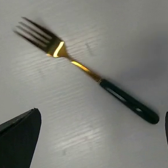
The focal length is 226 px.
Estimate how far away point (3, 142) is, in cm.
10.0
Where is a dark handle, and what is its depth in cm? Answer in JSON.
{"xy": [129, 101], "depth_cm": 26.2}
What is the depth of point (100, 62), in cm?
26.0
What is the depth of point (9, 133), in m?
0.106
